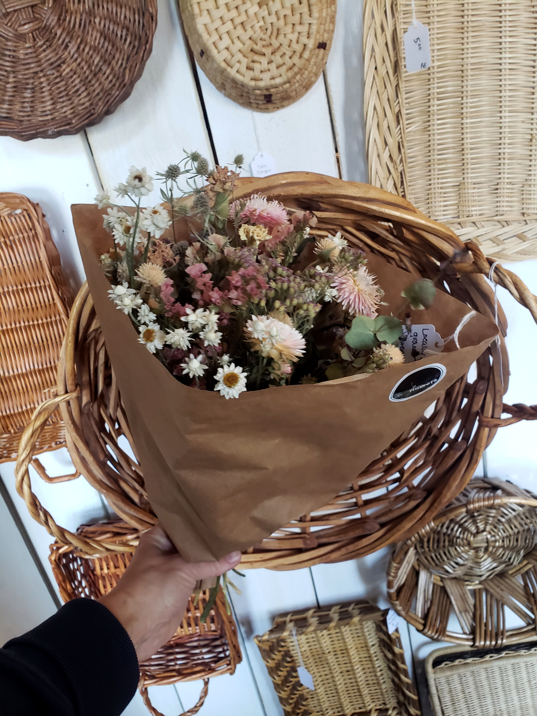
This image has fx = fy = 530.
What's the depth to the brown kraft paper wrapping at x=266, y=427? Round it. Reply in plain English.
In this image, the depth of the brown kraft paper wrapping at x=266, y=427 is roughly 44 cm.
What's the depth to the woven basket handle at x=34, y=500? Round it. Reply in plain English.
In this image, the depth of the woven basket handle at x=34, y=500 is roughly 67 cm.
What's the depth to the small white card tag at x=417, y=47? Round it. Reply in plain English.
In this image, the depth of the small white card tag at x=417, y=47 is roughly 68 cm.
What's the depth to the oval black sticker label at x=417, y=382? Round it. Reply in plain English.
In this image, the depth of the oval black sticker label at x=417, y=382 is roughly 46 cm.
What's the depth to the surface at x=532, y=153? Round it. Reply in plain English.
In this image, the depth of the surface at x=532, y=153 is roughly 76 cm.
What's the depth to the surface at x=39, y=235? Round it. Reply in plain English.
In this image, the depth of the surface at x=39, y=235 is roughly 75 cm.
